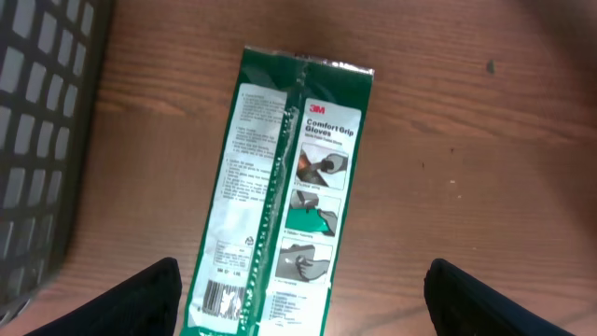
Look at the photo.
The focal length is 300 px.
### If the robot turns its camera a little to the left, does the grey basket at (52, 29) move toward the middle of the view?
yes

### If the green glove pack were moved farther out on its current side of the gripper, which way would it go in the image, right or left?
left

